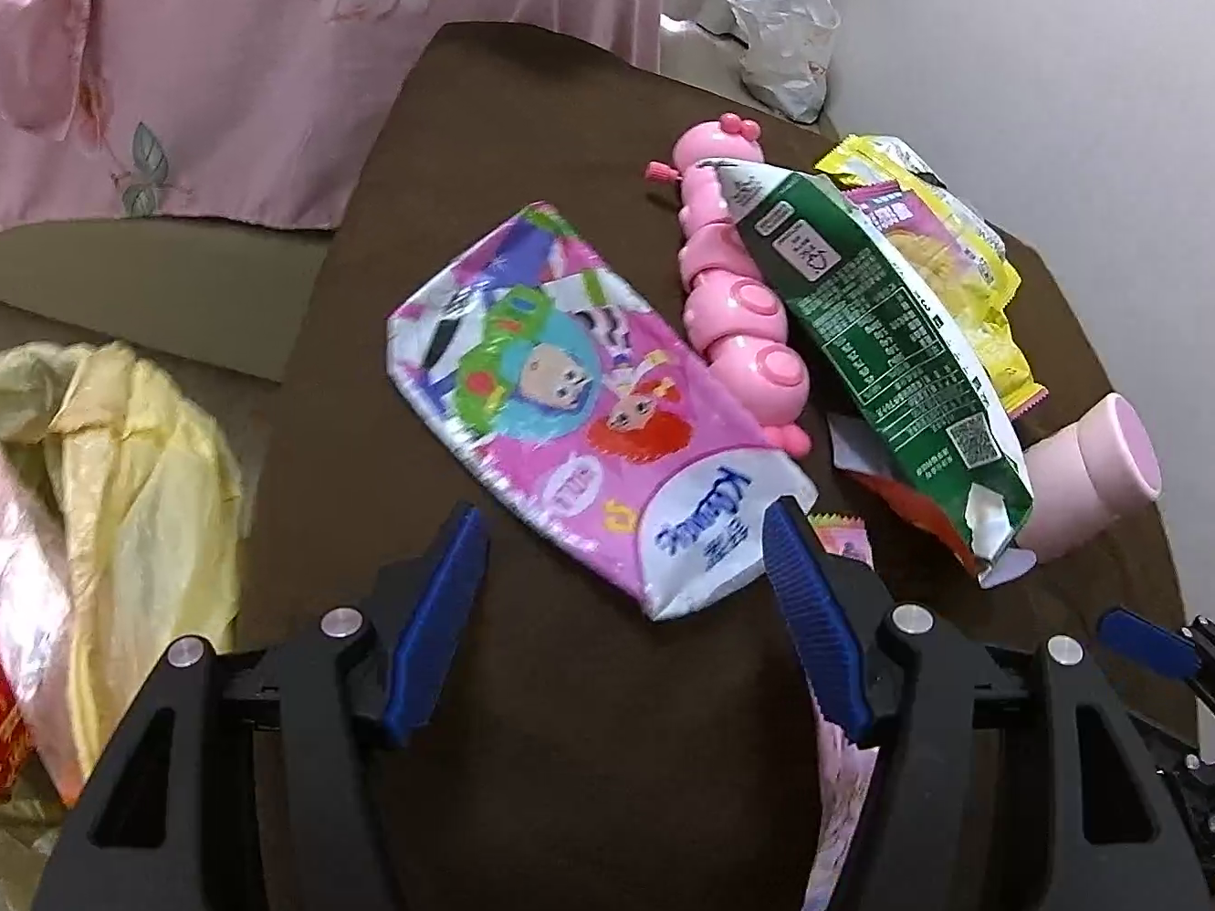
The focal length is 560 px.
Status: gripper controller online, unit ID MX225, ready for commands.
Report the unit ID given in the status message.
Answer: The unit ID is MX225.
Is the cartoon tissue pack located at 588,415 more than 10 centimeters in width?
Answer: Nope.
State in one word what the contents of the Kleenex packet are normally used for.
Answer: Wiping
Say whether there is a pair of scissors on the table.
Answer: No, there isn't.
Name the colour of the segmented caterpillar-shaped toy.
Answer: Pink
